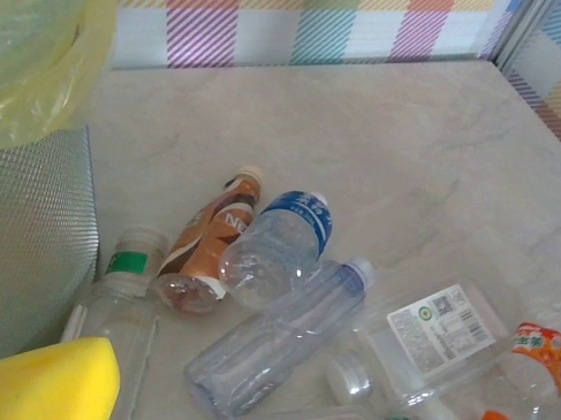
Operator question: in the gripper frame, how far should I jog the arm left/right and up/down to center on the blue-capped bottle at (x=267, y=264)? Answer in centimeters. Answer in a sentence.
The in-plane displacement from the gripper axis to the blue-capped bottle at (x=267, y=264) amounts to 5.5 centimetres left and 13.3 centimetres down.

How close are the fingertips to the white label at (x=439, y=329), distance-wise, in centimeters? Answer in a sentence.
Measured at the fingertips, my distance to the white label at (x=439, y=329) is 32.1 centimetres.

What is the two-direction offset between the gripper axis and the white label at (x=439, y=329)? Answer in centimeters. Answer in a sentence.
In the gripper's frame, pointing the fingers straight at the white label at (x=439, y=329) calls for a shift of 8.7 centimetres right and 20.7 centimetres down.

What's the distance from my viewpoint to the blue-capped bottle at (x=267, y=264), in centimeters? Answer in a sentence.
Seen from the camera, the blue-capped bottle at (x=267, y=264) lies at a depth of 35.0 centimetres.

